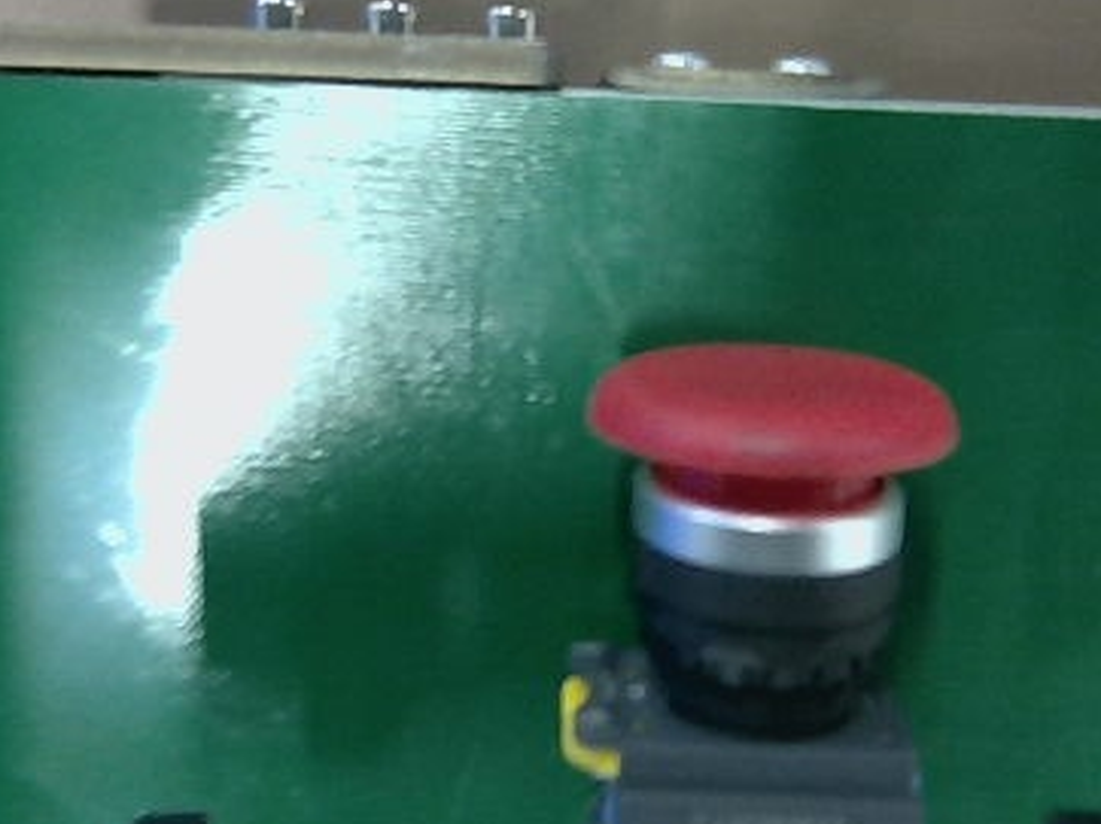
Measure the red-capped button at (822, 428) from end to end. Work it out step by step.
Real size ≈ 4.4 cm
Edges: (594, 428), (956, 428)
Size in pixels = 956 - 594 = 362 px
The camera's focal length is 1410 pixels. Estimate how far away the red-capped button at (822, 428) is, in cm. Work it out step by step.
Distance from the camera = focal length * real size / size in pixels = 1410 * 4.4 / 362 = 17.1 cm
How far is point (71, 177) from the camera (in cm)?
17.0
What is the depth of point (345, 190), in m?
0.170
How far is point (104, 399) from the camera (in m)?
0.174
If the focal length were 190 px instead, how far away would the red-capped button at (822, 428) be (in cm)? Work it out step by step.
Distance from the camera = focal length * real size / size in pixels = 190 * 4.4 / 362 = 2.3 cm
